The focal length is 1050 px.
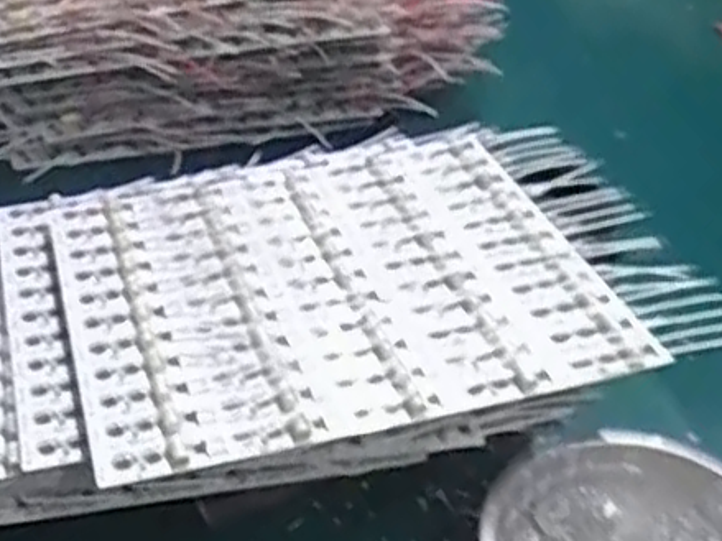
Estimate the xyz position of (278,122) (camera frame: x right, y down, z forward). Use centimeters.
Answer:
(-5.5, -9.8, 69.6)

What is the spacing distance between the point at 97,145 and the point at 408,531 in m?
0.342

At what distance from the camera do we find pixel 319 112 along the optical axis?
2.303 ft

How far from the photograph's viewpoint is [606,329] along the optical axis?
445 millimetres

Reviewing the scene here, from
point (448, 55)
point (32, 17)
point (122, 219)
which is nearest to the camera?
point (122, 219)

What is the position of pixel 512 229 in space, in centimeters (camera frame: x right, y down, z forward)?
(7.1, -1.9, 50.4)

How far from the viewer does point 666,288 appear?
46.5 cm

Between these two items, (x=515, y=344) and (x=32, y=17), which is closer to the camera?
(x=515, y=344)

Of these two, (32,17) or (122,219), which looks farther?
(32,17)

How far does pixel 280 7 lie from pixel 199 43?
54mm

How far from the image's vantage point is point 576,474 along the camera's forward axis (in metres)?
0.474

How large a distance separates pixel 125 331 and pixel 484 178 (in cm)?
20.3

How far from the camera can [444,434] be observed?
444 mm

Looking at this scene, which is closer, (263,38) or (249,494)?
(249,494)

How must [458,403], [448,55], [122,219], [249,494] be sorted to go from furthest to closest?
[448,55], [122,219], [249,494], [458,403]

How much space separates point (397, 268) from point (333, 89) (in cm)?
24.2

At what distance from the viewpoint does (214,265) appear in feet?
1.583

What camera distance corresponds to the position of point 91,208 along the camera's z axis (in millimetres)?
519

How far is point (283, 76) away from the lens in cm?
65.8

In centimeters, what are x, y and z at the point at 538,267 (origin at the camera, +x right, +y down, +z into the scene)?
(7.9, -0.1, 47.9)

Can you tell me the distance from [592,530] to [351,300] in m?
0.148

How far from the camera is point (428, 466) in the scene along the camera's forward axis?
1.616 ft

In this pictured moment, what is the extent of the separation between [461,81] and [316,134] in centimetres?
10.7
